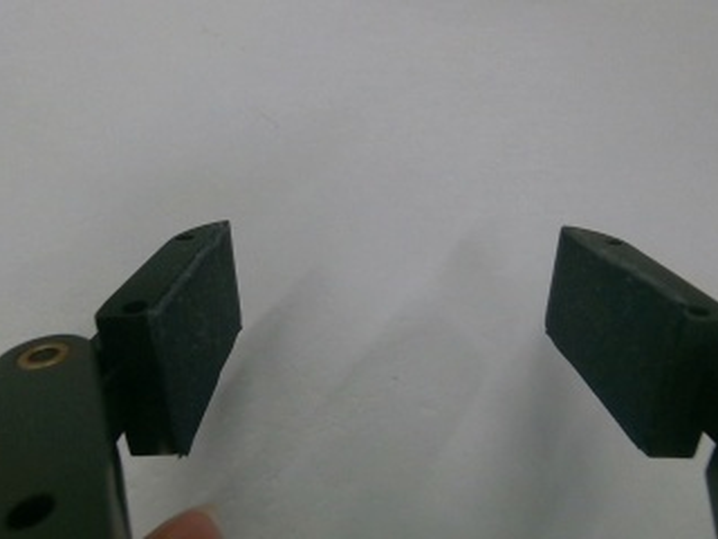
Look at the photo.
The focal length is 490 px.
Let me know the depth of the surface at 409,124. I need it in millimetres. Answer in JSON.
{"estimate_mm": 154}
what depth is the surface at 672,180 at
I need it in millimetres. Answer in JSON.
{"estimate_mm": 149}
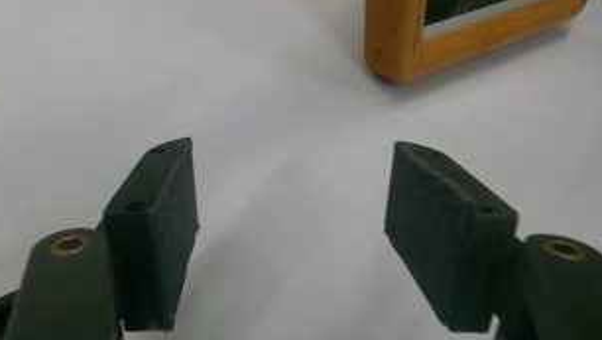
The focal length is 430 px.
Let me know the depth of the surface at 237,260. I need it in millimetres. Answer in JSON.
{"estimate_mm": 130}
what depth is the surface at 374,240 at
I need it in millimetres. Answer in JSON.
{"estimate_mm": 145}
